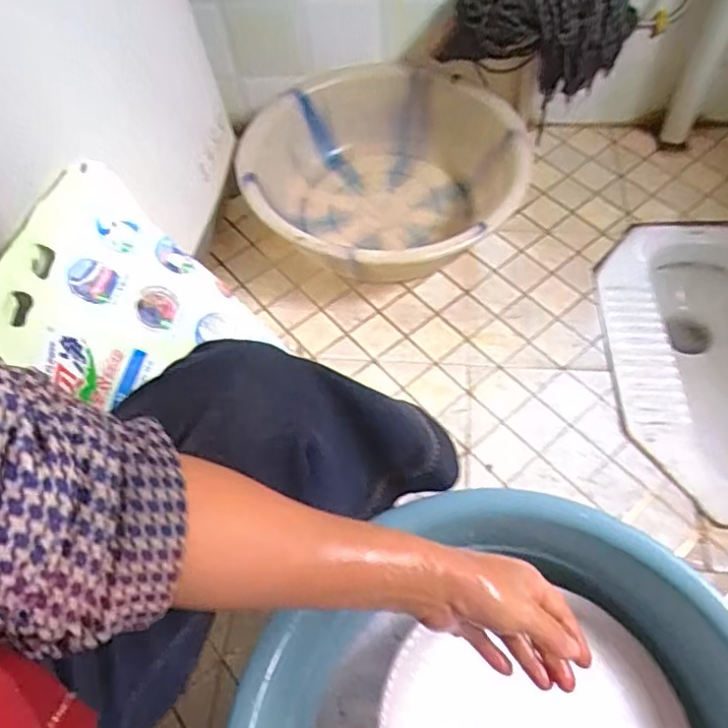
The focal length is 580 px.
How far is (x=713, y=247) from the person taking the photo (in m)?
1.09

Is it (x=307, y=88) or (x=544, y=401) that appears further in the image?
(x=307, y=88)

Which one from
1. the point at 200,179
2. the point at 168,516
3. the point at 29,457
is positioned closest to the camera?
the point at 29,457

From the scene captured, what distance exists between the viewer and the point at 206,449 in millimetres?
357

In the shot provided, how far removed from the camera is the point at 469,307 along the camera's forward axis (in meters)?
1.02

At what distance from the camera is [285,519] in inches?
13.55

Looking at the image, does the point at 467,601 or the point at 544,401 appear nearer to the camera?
the point at 467,601

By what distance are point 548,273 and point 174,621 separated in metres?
0.88

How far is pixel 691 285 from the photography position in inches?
43.60

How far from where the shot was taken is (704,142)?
3.957ft

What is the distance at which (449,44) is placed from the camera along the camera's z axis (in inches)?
45.73

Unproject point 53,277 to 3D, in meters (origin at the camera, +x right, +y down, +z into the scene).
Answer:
(-0.334, -0.093, 0.624)

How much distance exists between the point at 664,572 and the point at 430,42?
1029 mm

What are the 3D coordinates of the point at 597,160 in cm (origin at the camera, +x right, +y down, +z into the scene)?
(49.1, -42.9, 122.2)

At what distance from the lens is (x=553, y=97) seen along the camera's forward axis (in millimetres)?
1056

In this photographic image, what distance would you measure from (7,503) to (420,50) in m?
1.19

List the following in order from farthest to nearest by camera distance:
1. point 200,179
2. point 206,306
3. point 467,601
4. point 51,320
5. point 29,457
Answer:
1. point 200,179
2. point 206,306
3. point 51,320
4. point 467,601
5. point 29,457

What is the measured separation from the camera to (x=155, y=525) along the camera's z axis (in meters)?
0.29

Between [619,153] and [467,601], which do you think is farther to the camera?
[619,153]

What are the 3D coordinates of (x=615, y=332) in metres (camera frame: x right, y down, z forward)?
(0.422, -0.052, 0.974)

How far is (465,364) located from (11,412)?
77.2cm

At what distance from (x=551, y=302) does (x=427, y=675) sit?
646 mm

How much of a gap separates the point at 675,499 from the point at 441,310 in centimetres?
46.0
